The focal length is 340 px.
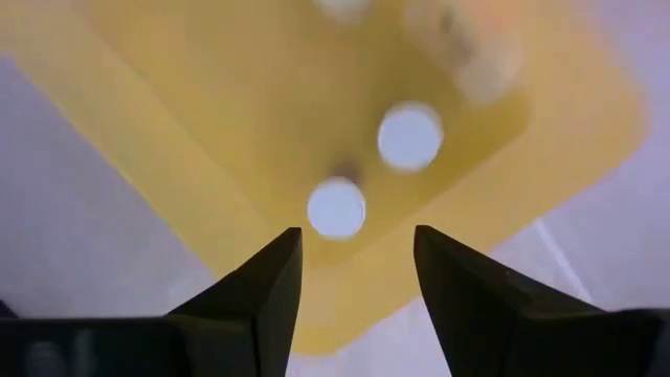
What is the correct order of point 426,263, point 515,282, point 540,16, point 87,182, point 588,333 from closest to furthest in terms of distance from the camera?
1. point 588,333
2. point 515,282
3. point 426,263
4. point 540,16
5. point 87,182

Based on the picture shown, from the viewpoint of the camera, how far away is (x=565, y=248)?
19.7 cm

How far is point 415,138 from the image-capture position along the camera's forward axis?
0.157m

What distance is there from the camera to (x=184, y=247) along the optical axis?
0.233m

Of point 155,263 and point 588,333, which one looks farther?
point 155,263

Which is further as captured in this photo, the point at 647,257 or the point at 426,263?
the point at 647,257

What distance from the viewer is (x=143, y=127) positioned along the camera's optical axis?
0.213 m

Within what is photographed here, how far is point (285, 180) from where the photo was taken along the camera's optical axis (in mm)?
211

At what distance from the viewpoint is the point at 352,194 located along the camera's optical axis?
0.525 feet

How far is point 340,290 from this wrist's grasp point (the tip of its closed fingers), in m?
0.122

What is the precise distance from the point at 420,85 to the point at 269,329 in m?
0.155

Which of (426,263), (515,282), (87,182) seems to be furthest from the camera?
(87,182)

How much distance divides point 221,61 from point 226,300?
17.1 centimetres

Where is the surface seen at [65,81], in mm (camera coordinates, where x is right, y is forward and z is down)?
(-169, 211, -66)

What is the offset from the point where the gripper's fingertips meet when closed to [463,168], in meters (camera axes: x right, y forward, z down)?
(0.062, 0.083, -0.029)

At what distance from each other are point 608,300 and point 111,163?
0.326 m

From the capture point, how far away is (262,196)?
215mm

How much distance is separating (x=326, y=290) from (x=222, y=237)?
0.077 metres

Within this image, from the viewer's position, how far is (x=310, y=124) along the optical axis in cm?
20.0

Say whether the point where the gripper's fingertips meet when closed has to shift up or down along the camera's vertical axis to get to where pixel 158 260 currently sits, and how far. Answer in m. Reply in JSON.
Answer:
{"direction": "down", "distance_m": 0.034}

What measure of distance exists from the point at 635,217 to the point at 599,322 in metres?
0.197

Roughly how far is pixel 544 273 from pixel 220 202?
205mm

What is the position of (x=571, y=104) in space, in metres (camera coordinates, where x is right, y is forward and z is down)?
(0.124, 0.176, -0.043)

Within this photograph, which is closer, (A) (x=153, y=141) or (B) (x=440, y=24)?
(B) (x=440, y=24)

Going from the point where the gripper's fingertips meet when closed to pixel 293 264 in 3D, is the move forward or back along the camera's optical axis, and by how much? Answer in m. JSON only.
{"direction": "back", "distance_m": 0.022}

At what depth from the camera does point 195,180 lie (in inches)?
8.54

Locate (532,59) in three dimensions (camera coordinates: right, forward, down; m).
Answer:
(0.102, 0.173, -0.065)
